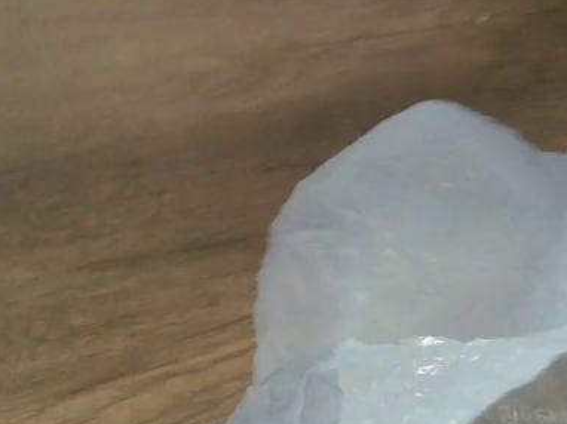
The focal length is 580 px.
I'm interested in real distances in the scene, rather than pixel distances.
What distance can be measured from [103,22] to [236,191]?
0.481 ft

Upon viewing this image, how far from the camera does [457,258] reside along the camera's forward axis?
37.4 centimetres

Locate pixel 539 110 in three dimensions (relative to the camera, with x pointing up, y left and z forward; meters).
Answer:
(0.079, -0.200, 0.458)

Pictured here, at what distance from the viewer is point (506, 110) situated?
1.474ft

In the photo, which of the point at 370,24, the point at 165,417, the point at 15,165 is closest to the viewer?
the point at 165,417

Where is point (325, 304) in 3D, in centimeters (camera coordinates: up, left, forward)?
(-5.6, -2.5, 34.8)

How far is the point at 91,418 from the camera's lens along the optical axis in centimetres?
30.1

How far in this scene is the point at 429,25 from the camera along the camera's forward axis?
0.463 m

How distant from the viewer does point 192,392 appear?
12.50 inches

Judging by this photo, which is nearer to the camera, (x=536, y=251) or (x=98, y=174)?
(x=98, y=174)

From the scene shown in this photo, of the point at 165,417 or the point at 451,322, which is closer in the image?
the point at 165,417

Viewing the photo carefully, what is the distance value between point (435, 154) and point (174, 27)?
200 mm

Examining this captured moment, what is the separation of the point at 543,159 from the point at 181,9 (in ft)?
0.933

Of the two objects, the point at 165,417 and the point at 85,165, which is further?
the point at 85,165

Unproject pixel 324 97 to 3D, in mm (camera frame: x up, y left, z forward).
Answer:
(80, -29, 415)

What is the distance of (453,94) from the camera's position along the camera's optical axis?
44.3 centimetres

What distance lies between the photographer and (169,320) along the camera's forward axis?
0.330 m

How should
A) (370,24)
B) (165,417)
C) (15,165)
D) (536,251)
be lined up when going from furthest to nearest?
(370,24) > (536,251) > (15,165) > (165,417)

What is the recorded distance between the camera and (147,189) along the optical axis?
1.175ft

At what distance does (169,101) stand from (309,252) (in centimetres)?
13.4

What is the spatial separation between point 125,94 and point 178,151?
0.052 metres

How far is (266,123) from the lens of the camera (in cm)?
39.5

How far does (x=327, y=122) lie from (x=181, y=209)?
0.396ft
